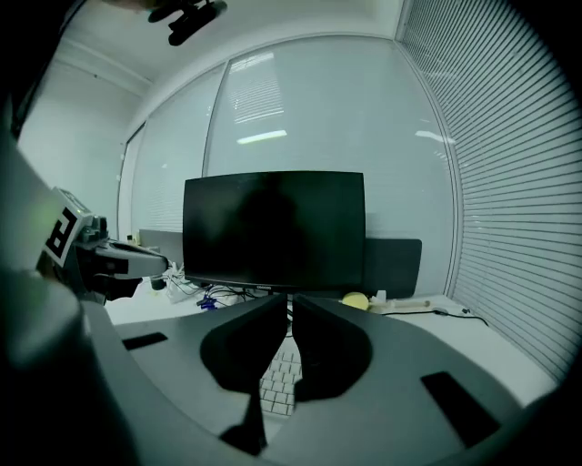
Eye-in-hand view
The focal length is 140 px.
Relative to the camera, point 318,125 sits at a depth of 0.527 meters.
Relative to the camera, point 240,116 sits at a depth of 0.619 meters.
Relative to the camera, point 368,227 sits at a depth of 0.513 meters.
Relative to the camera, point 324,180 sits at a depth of 0.401 meters.
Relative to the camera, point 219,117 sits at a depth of 0.655 meters.
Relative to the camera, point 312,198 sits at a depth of 0.402 meters.
